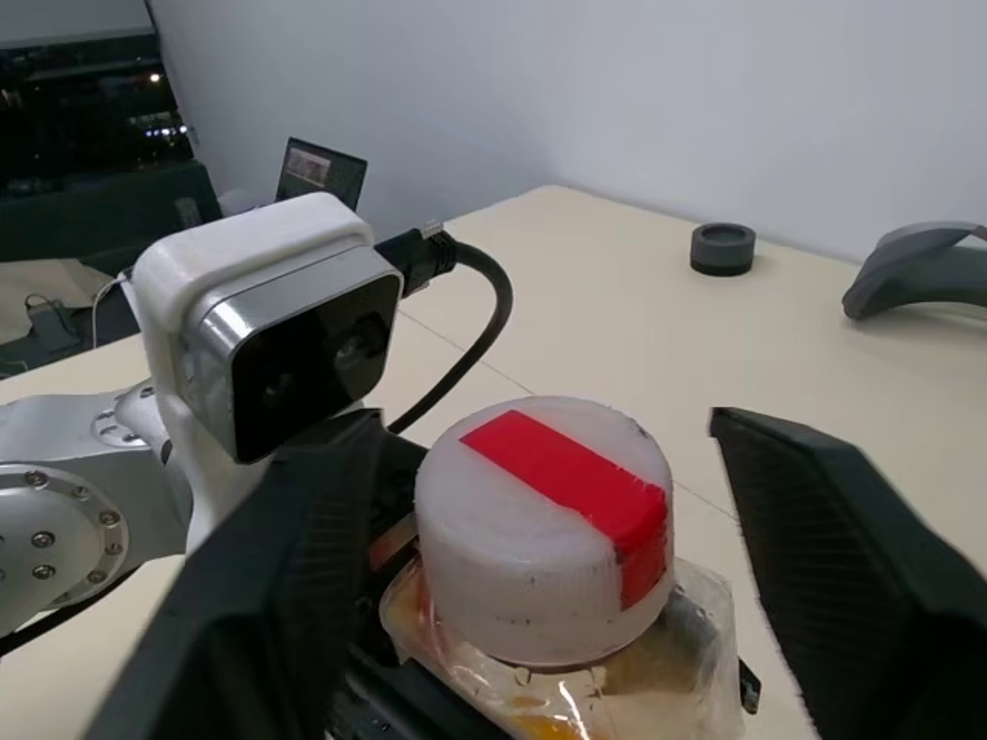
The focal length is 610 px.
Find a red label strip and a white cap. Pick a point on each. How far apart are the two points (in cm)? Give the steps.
Red label strip: pixel (625, 507), depth ≈ 8.7 cm
White cap: pixel (543, 494), depth ≈ 9.1 cm
Gap in the image plane ≈ 1.1 cm
Depth gap = 9.1 − 8.7 = 0.4 cm
Straight-line distance = √(gap in the image plane² + depth gap²) = √(1.1² + 0.4²) = 1.2 cm
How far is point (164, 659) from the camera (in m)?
0.057
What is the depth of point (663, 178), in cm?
74.6
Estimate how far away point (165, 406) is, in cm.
12.3
